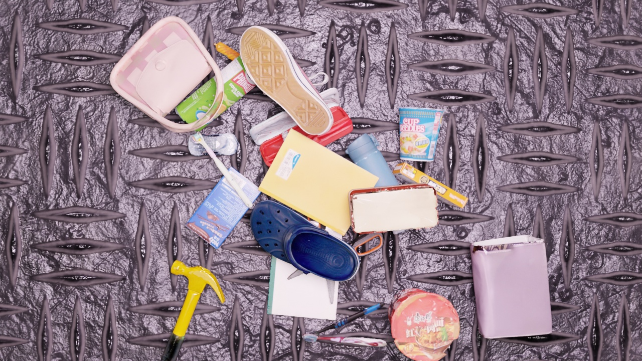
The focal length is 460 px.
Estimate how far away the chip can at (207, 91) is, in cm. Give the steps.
Edges: (183, 120), (245, 70)
True size across the view: about 16.4 cm
Size in pixels = sqrt((245 - 183)^2 + (120 - 70)^2) = 80 px
Depth = focal length * true size / size in pixels = 460 * 16.4 / 80 = 94.3 cm
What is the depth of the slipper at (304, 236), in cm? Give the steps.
Edges: (251, 211), (354, 275)
True size across the view: about 24.3 cm
Size in pixels = sqrt((354 - 251)^2 + (275 - 211)^2) = 121 px
Depth = focal length * true size / size in pixels = 460 * 24.3 / 121 = 92.4 cm
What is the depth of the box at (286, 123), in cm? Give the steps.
Edges: (260, 152), (344, 109)
True size across the view: about 19.4 cm
Size in pixels = sqrt((344 - 260)^2 + (152 - 109)^2) = 94 px
Depth = focal length * true size / size in pixels = 460 * 19.4 / 94 = 94.9 cm
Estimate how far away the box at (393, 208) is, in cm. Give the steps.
Edges: (349, 212), (437, 204)
True size across the view: about 17.4 cm
Size in pixels = sqrt((437 - 349)^2 + (212 - 204)^2) = 88 px
Depth = focal length * true size / size in pixels = 460 * 17.4 / 88 = 91.0 cm
